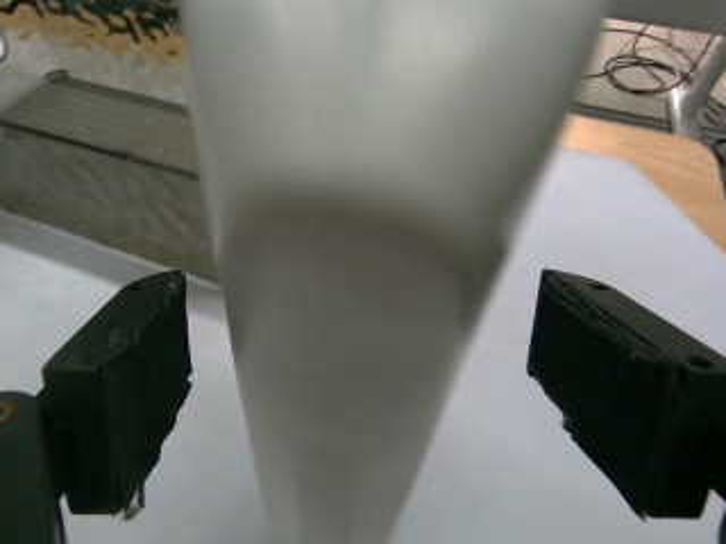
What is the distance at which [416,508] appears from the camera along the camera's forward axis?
202 mm

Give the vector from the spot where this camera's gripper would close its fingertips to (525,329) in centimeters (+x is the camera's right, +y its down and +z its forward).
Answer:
(8.5, 2.3, 15.1)

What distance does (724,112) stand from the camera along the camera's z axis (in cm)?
178.4

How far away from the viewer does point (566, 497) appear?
21.1cm

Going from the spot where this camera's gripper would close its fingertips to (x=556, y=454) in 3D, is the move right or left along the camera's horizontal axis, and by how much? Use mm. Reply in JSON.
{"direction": "right", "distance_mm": 86}

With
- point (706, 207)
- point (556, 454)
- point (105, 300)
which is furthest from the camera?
point (706, 207)

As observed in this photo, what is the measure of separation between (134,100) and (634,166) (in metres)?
0.373

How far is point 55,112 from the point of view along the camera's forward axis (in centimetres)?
35.3

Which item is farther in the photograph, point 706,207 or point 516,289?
point 706,207

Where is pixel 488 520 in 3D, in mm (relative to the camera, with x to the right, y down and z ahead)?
(50, 100, 203)

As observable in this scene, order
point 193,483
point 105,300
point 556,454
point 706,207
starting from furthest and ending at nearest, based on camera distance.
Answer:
point 706,207 → point 105,300 → point 556,454 → point 193,483

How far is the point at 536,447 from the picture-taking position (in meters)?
0.224

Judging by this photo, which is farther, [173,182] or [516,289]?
[516,289]

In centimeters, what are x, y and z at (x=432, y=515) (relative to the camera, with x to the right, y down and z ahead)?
(2.7, 9.8, 20.1)

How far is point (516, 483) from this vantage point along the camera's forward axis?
21.3cm

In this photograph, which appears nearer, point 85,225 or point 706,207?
point 85,225

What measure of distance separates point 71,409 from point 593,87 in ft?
6.346

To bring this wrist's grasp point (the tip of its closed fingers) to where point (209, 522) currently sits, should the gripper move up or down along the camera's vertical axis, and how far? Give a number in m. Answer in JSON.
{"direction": "down", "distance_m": 0.093}

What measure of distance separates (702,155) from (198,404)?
41.9 cm

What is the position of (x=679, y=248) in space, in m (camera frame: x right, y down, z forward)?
(0.188, -0.014, 0.311)

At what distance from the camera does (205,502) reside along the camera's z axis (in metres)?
0.195

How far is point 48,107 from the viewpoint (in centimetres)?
35.7

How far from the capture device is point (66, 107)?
1.178ft

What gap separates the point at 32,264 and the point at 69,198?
0.050 m

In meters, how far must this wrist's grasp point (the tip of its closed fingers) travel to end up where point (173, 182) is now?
0.131

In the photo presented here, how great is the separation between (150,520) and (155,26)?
12.25 inches

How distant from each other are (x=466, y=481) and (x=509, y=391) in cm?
5.0
